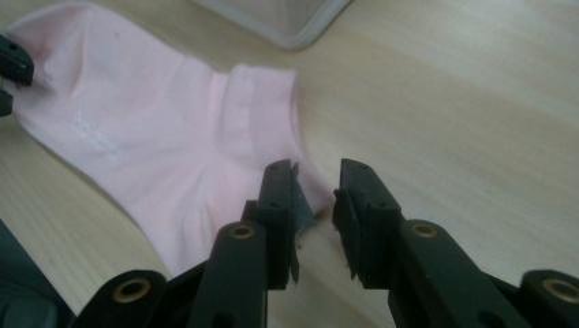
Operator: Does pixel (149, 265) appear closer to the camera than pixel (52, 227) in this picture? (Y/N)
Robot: Y
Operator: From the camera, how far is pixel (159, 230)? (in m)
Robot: 0.118 m
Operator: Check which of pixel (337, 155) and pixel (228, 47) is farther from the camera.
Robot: pixel (228, 47)
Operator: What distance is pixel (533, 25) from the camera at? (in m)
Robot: 0.151 m
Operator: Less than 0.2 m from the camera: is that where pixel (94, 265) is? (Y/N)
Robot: Y
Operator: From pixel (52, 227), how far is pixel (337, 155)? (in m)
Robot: 0.137 m
